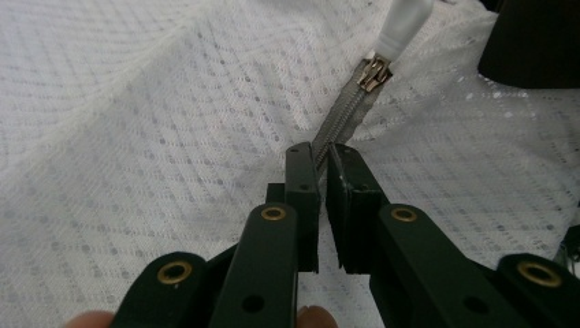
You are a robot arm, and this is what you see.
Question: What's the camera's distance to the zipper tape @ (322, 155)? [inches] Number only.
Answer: 4.4

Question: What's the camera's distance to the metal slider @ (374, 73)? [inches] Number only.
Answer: 4.7

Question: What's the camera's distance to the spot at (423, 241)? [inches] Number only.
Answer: 2.5

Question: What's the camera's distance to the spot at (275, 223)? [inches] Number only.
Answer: 2.8

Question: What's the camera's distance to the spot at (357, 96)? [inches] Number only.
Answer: 4.6

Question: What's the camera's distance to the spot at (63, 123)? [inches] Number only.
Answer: 4.1

